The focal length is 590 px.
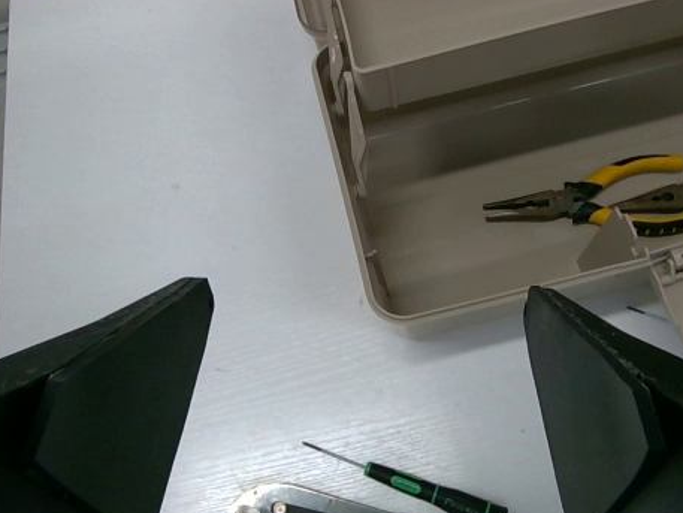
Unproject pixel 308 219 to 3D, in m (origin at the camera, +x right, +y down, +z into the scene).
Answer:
(-0.027, -0.031, 0.488)

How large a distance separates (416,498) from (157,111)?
399 millimetres

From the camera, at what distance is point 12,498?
0.078 m

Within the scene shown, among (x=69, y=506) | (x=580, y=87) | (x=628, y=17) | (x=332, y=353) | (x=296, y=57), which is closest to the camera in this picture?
(x=69, y=506)

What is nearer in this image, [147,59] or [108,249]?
[108,249]

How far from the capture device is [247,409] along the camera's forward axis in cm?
43.8

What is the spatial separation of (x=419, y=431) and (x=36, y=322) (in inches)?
12.35

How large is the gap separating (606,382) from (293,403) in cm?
36.1

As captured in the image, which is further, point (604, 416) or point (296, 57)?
point (296, 57)

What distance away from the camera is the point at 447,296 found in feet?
1.456

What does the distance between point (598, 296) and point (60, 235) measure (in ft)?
1.446

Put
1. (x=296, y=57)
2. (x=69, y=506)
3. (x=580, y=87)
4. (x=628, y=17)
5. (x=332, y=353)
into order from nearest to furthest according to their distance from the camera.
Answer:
(x=69, y=506), (x=628, y=17), (x=332, y=353), (x=580, y=87), (x=296, y=57)

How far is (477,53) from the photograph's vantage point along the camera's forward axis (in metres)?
0.341

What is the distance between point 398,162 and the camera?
19.33 inches

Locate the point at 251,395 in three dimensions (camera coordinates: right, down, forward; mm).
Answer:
(-65, 102, 441)

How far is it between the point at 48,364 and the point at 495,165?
43.1 centimetres

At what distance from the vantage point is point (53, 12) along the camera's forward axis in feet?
2.017

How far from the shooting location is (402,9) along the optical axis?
15.42 inches

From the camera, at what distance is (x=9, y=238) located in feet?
1.707

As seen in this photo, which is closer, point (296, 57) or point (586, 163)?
point (586, 163)

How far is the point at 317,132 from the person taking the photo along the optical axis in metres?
0.518

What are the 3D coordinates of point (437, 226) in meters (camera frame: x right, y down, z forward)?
(0.077, -0.024, 0.465)

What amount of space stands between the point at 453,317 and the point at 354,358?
12.1 centimetres
